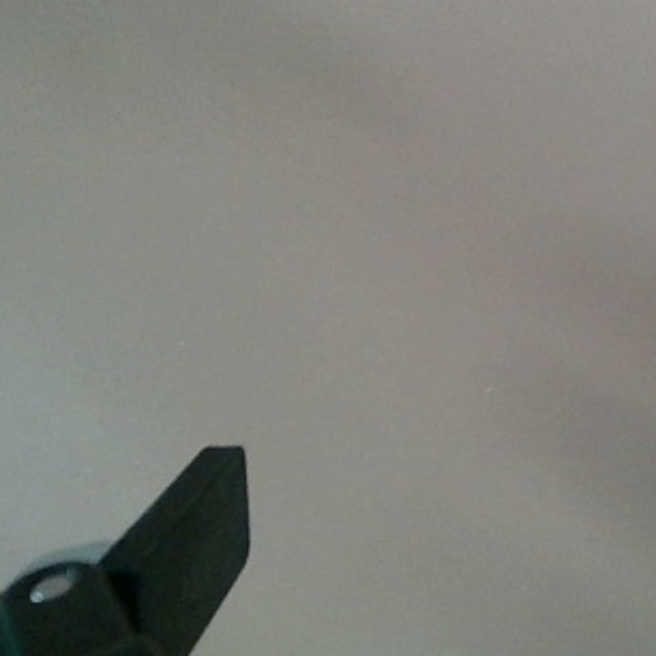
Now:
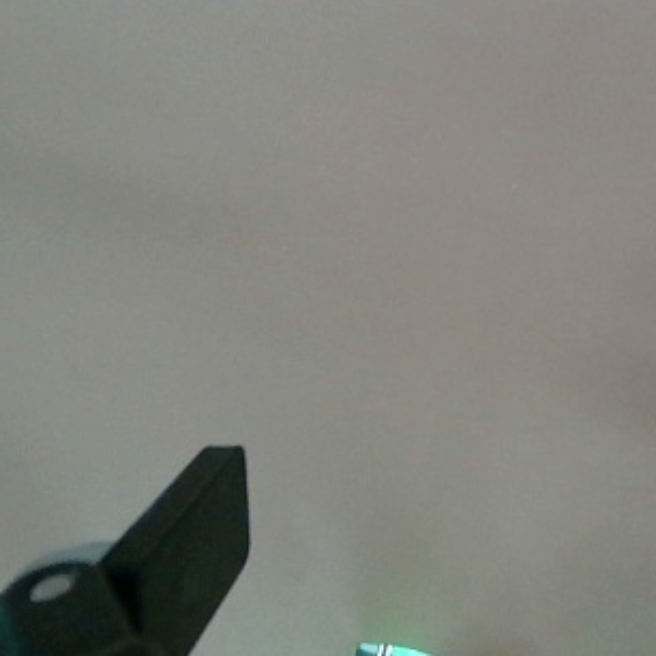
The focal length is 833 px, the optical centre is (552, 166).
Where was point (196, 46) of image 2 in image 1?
[161, 64]
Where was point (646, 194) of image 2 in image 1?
[648, 461]
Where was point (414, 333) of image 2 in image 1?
[302, 503]
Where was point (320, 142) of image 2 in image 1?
[271, 240]
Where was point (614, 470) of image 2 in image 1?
out of view
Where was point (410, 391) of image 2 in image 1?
[272, 564]
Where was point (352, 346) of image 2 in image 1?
hidden
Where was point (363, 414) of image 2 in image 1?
hidden
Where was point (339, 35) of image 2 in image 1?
[342, 123]
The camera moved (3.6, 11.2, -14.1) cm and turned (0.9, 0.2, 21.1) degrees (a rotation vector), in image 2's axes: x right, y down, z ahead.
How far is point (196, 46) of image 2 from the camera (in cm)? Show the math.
Same point in image 1: (161, 64)
Lens distortion: small
Without the rotation = (161, 64) rotated by (-0.9, -0.2, -21.1) degrees = (150, 225)
Shift in y = 225 - 46 = 179 px
Pixels from centre = 225 - 166 = 59 px
Depth = (focal length * move down - pixels from centre * move ahead) / shift = (833 * 11.2 - 59 * (-14.1)) / 179 = (9329.6 - (-831.9)) / 179 = 10161.5 / 179 = 56.8 cm
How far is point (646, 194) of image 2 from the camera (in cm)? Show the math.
Same point in image 1: (648, 461)
Lens distortion: small
Without the rotation = (648, 461) rotated by (-0.9, -0.2, -21.1) degrees = (748, 421)
Shift in y = 421 - 194 = 227 px
Pixels from centre = 421 - 166 = 255 px
Depth = (focal length * move down - pixels from centre * move ahead) / shift = (833 * 11.2 - 255 * (-14.1)) / 227 = (9329.6 - (-3595.5)) / 227 = 12925.1 / 227 = 56.9 cm
